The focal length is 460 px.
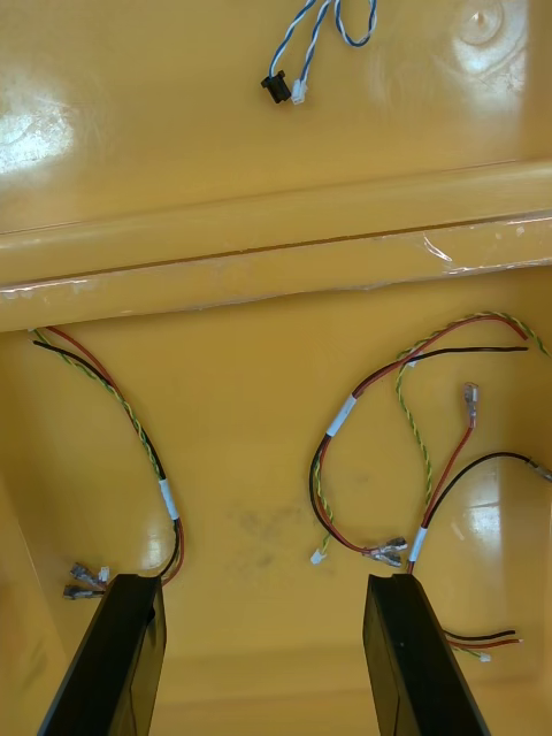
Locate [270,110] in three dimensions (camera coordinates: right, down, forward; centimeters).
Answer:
(0.2, -10.9, 19.2)

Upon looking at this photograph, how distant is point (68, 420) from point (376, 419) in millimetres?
161

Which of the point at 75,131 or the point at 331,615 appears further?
the point at 331,615

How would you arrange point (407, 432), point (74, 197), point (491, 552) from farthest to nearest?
point (491, 552)
point (407, 432)
point (74, 197)

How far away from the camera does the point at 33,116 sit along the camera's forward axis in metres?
0.194

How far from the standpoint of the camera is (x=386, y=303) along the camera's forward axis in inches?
8.57

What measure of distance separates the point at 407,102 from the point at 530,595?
0.920 feet

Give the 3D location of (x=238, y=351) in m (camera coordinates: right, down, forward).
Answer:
(-0.014, -0.008, 0.225)

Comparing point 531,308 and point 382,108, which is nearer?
point 382,108

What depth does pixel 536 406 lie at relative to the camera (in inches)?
9.19

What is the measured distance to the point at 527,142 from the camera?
0.195 m

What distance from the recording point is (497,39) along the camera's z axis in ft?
0.602

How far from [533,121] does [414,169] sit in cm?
5.3

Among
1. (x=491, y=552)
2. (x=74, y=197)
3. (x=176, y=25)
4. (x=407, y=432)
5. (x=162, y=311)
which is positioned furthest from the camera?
(x=491, y=552)

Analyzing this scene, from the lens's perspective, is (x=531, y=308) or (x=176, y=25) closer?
(x=176, y=25)

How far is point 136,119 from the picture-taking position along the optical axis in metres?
0.194

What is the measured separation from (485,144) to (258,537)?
0.227 m

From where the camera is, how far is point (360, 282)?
151 mm

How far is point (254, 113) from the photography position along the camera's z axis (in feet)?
0.632

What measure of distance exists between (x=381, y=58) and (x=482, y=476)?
0.209 metres

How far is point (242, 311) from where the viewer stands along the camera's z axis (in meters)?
0.219

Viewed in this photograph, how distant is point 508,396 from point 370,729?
0.224 metres

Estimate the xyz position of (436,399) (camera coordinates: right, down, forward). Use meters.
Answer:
(0.087, 0.016, 0.233)
